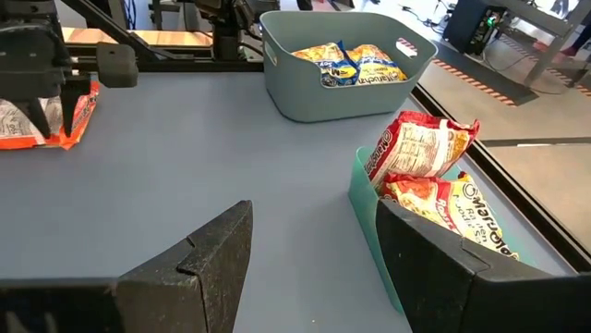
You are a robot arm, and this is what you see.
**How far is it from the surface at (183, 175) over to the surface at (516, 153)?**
about 240.0 cm

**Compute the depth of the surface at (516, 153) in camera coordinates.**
about 209.1 cm

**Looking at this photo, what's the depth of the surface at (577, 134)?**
about 238.4 cm

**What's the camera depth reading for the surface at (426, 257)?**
about 7.8 cm

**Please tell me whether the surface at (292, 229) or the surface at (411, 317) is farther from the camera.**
the surface at (292, 229)

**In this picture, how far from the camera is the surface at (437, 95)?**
about 254.8 cm

